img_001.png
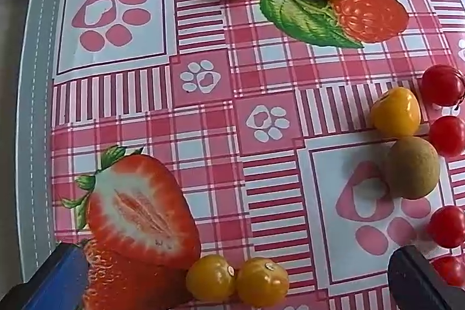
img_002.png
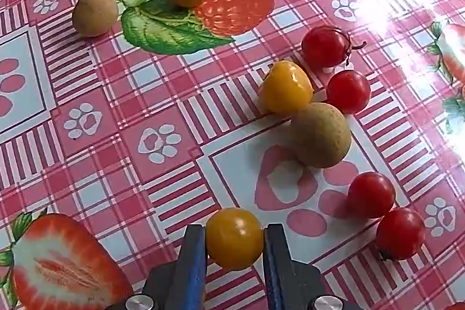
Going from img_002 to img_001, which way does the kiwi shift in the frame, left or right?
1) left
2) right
2
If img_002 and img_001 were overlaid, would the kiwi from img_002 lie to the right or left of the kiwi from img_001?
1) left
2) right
1
